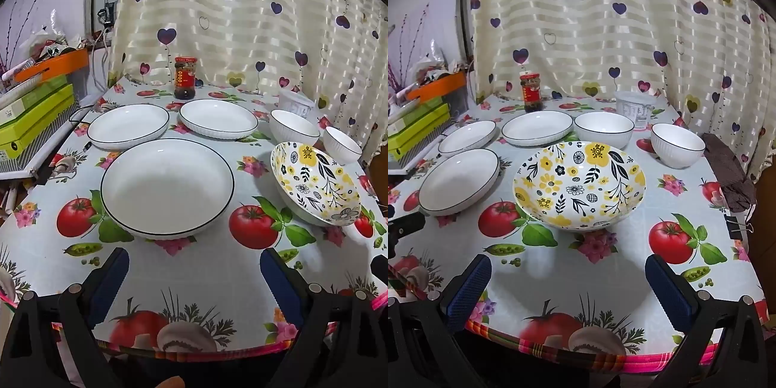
1. Quick one: depth of the yellow-and-black floral bowl at (579, 185), in cm?
Approx. 28.6 cm
2. I want to know how far point (540, 103) is from the camera. Measure in cm.
Approx. 55.8 cm
3. Between point (459, 87) and the yellow-and-black floral bowl at (579, 185), what's the distance, in cm?
Approx. 78.5 cm
